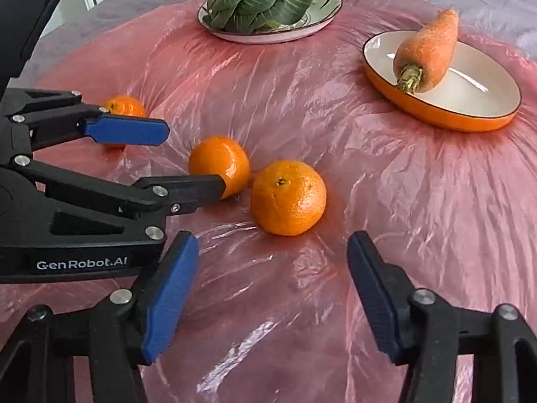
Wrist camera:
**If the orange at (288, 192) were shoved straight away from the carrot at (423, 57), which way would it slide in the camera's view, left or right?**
left

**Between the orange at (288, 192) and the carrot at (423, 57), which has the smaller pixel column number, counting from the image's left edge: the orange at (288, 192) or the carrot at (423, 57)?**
the orange

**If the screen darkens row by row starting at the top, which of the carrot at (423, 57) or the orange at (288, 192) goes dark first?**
the carrot

